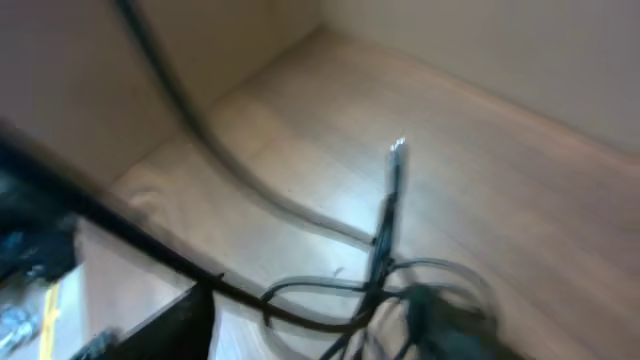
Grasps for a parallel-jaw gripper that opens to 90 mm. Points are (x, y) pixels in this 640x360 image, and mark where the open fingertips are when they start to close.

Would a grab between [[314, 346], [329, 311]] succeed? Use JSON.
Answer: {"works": true}

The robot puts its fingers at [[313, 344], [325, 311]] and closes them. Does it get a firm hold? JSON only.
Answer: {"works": true}

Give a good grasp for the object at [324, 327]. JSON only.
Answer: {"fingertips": [[302, 337], [311, 311]]}

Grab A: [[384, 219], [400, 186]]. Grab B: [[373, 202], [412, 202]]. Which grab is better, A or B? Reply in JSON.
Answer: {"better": "B", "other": "too_narrow"}

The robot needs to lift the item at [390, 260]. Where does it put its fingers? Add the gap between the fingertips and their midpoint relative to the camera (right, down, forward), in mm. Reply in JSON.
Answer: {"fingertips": [[377, 208], [405, 208]], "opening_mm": 41, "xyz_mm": [111, 44, 482]}

